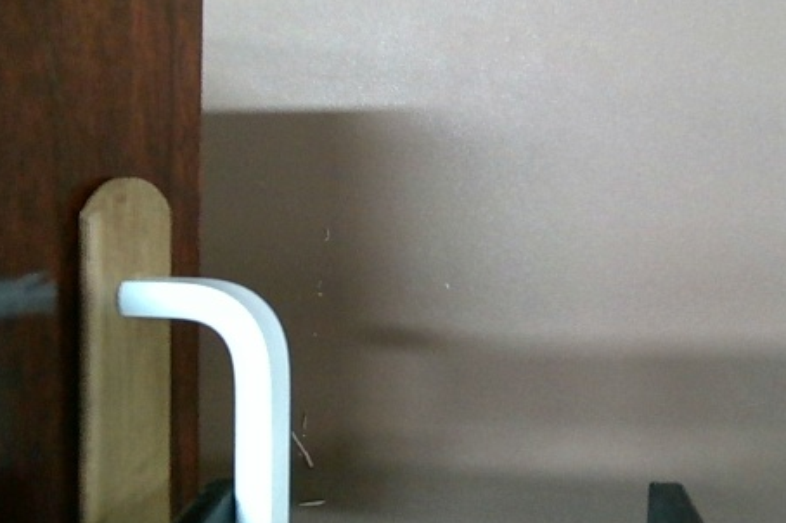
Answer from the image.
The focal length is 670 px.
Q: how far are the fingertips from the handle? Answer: 7.3 cm
